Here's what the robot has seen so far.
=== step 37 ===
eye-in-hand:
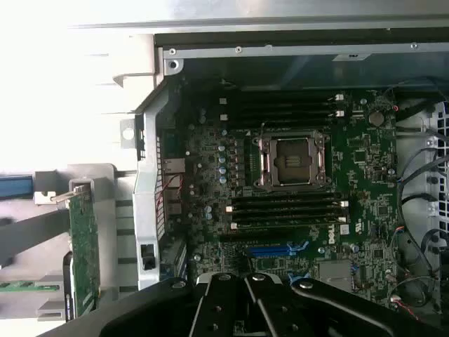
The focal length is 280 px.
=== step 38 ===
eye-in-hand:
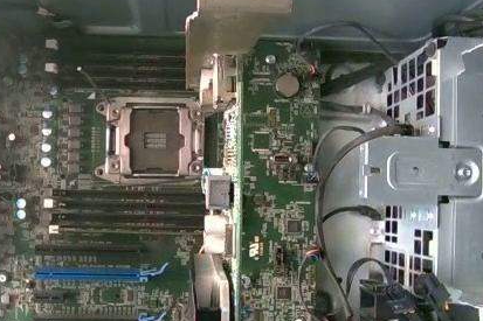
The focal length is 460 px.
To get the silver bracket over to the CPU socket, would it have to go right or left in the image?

Left

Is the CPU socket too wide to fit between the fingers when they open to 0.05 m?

Yes

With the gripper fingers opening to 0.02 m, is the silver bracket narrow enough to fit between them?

No

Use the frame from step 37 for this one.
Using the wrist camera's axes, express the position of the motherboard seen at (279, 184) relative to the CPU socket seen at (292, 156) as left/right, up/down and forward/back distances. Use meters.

Left by 0.017 m, down by 0.036 m, back by 0.002 m

